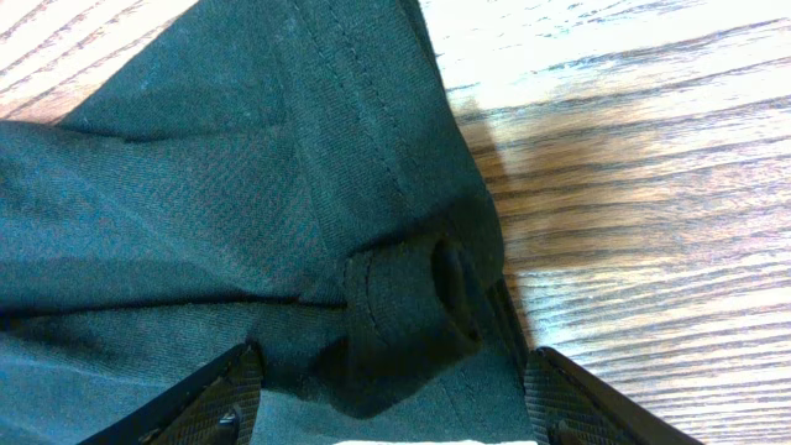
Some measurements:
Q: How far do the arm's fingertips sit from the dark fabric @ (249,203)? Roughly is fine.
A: About 6 centimetres from the dark fabric @ (249,203).
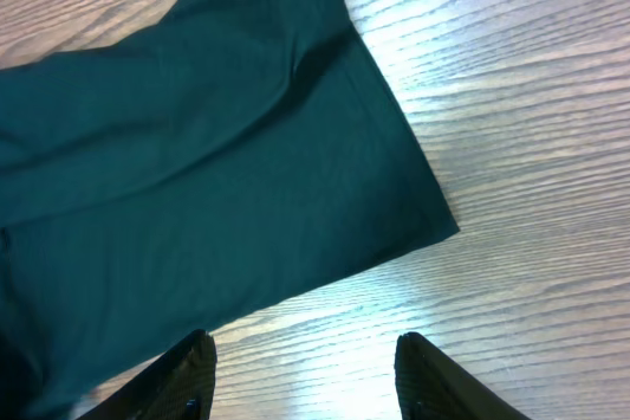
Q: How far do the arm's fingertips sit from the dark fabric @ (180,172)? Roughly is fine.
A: About 26 centimetres from the dark fabric @ (180,172).
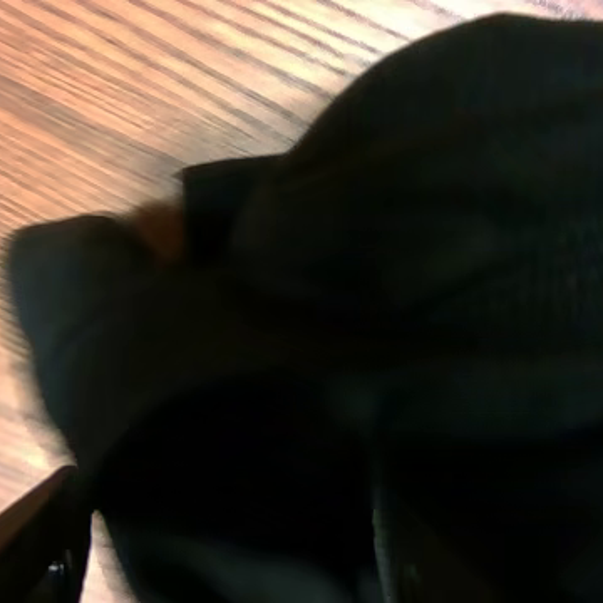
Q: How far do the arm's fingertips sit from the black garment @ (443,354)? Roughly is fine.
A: About 9 centimetres from the black garment @ (443,354).
